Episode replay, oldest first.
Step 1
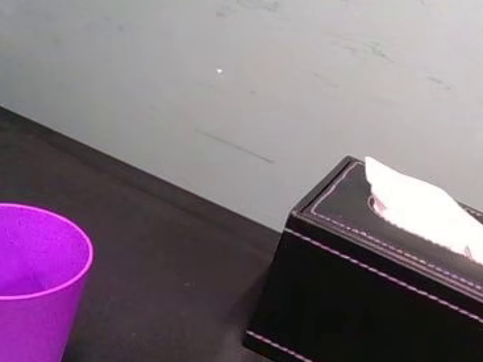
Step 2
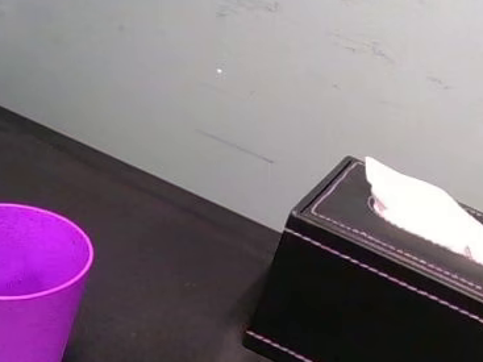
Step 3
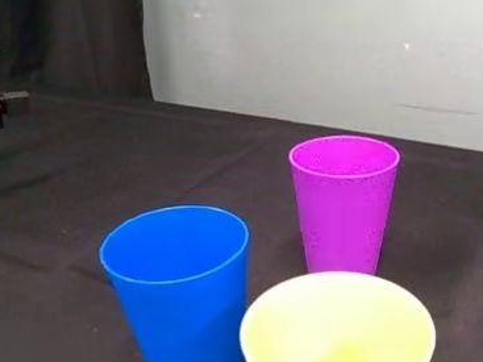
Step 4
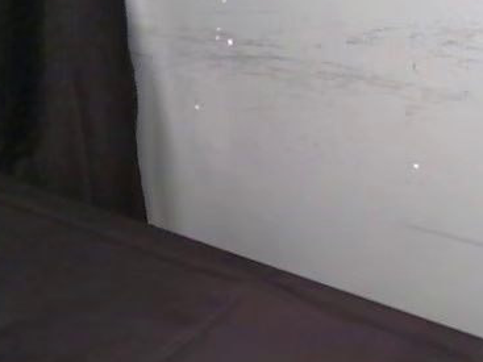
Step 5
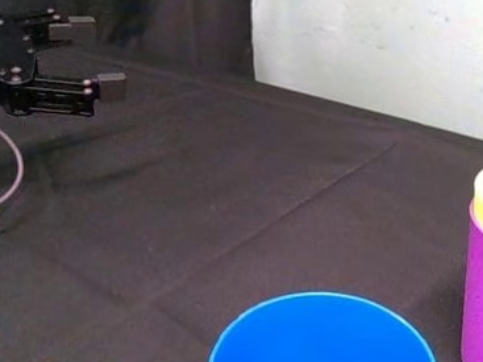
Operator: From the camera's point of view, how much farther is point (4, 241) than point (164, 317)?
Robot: around 7.9 cm
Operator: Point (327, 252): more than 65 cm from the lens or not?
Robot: no
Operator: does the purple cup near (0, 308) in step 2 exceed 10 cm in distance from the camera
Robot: yes
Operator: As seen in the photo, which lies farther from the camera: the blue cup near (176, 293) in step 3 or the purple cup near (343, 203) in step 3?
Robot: the purple cup
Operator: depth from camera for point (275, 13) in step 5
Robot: around 94.9 cm
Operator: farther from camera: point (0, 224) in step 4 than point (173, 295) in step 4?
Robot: yes
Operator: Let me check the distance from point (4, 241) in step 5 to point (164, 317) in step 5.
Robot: around 14.5 cm
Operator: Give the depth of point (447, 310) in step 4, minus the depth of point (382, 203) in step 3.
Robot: 41.7 cm
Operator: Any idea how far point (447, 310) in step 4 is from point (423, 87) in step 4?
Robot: around 31.4 cm
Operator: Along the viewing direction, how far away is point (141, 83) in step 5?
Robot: around 66.5 cm
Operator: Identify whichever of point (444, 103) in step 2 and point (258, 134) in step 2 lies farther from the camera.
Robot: point (258, 134) in step 2
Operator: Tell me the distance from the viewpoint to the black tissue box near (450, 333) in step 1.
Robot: around 24.7 cm
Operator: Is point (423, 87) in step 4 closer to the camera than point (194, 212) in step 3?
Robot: no
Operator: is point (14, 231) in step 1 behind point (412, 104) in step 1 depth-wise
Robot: no
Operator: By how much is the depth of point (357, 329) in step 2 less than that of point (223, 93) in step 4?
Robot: 59.4 cm
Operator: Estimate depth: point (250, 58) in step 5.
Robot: around 87.4 cm
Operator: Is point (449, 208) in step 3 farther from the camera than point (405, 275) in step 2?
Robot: yes
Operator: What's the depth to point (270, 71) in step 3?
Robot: around 93.1 cm
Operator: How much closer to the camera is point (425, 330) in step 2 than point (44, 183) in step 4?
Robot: 67.1 cm
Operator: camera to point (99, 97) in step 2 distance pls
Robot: around 79.7 cm
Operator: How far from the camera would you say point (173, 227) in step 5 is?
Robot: around 36.2 cm
